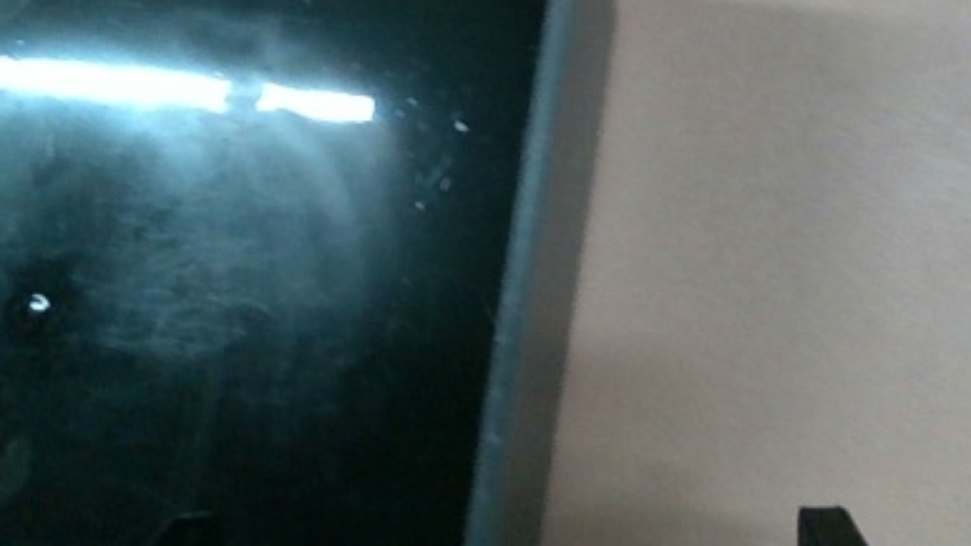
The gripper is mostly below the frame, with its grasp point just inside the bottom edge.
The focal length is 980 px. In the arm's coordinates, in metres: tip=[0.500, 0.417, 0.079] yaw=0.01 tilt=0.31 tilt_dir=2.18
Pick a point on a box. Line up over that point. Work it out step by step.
Box: at (187, 39)
Where the gripper would land: (513, 529)
Error right in the picture ≈ -0.107 m
Error up in the picture ≈ 0.112 m
Picture right, in the arm's axes = (cos(yaw), sin(yaw)) = (cos(0.01), sin(0.01)) = (1.000, 0.010)
Picture up, in the arm's axes = (-sin(yaw), cos(yaw)) = (-0.010, 1.000)
Move = error right × picture right + error up × picture up = -0.107 × (1.000, 0.010) + 0.112 × (-0.010, 1.000) = (-0.108, 0.111) m
Target = tip + move = (0.500, 0.417) + (-0.108, 0.111) = (0.392, 0.528) m
Length of the move = √((-0.108)² + 0.111²) = 0.155 m
Lined up before moving (within 0.02 m)? 0.155 ≥ 0.02, so no
